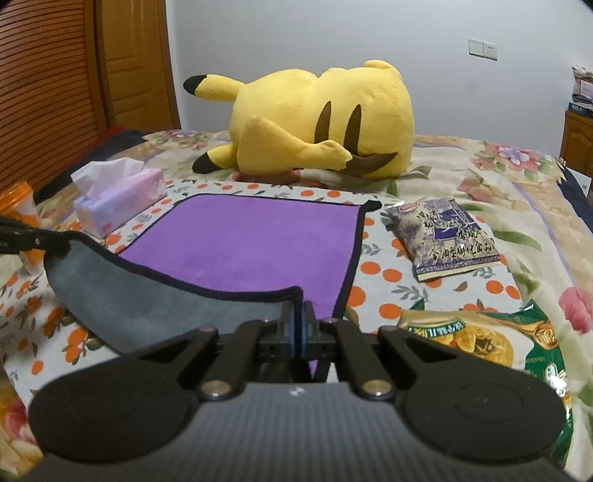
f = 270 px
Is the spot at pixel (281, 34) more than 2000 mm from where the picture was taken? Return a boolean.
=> false
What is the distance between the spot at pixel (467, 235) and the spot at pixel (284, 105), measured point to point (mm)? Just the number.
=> 390
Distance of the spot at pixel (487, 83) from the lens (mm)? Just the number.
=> 1029
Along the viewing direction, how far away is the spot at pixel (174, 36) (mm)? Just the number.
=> 1413
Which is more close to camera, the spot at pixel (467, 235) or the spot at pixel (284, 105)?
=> spot at pixel (467, 235)
